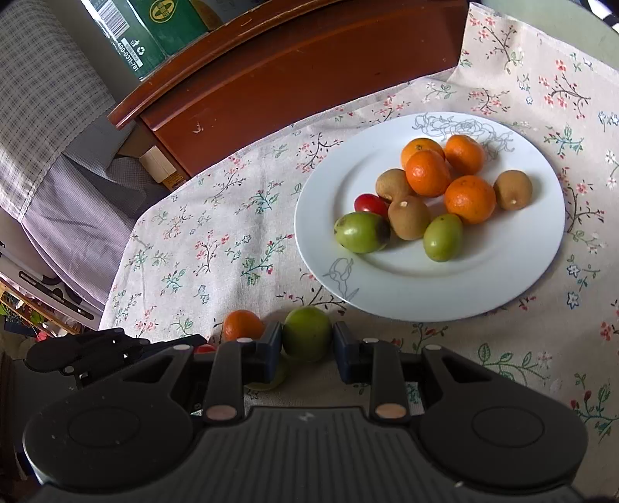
Q: How far is it from the spot at pixel (194, 117) over to the white plate at (503, 278)? Reply in plain English.
A: 36.2cm
Q: How far away does the white plate at (503, 278) sit from the point where this was shot? Reply in plain English.
A: I'd estimate 13.1cm.
Q: What's the camera depth reading for the spot at pixel (437, 131)? Reply in plain English.
A: The camera is 22.3cm from the spot at pixel (437, 131).
Q: Between the spot at pixel (194, 117) and the spot at pixel (347, 203), which is further from where the shot was taken? Reply in plain English.
A: Farther: the spot at pixel (194, 117)
Q: Estimate the camera's range to the spot at pixel (483, 83). Reply in plain English.
A: Depth: 23.7cm.
Q: For this image, determine the depth of the spot at pixel (254, 68). Reply in plain English.
A: Around 26.9cm.
Q: Are the camera and the spot at pixel (192, 114) separated by more than 63cm?
A: nope
